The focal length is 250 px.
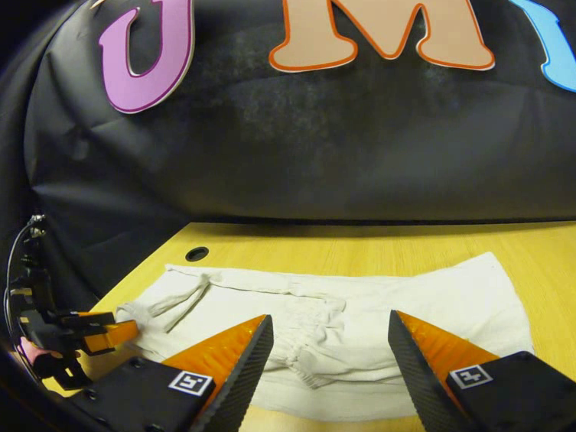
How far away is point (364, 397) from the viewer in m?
0.16

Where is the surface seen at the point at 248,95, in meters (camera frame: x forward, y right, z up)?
(0.281, -0.057, 0.176)

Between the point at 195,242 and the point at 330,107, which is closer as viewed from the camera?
the point at 330,107

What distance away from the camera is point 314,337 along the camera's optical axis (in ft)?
0.80

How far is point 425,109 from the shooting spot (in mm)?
246

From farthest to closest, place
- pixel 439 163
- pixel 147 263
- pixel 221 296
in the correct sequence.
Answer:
pixel 147 263 → pixel 221 296 → pixel 439 163

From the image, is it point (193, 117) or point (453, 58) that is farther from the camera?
point (193, 117)

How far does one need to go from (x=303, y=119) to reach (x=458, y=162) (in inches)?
8.99

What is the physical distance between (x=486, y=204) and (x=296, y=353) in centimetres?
37.8

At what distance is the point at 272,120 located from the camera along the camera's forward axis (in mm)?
301

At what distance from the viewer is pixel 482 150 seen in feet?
0.82

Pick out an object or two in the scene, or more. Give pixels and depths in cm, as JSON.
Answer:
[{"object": "trousers", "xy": [470, 300], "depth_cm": 22.2}]

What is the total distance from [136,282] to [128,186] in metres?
0.21

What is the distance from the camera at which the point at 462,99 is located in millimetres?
220

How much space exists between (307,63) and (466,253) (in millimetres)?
382

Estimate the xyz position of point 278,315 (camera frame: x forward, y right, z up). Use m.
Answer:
(0.284, -0.015, -0.141)

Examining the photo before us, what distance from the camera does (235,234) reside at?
0.49 m

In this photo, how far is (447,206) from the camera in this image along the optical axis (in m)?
0.33
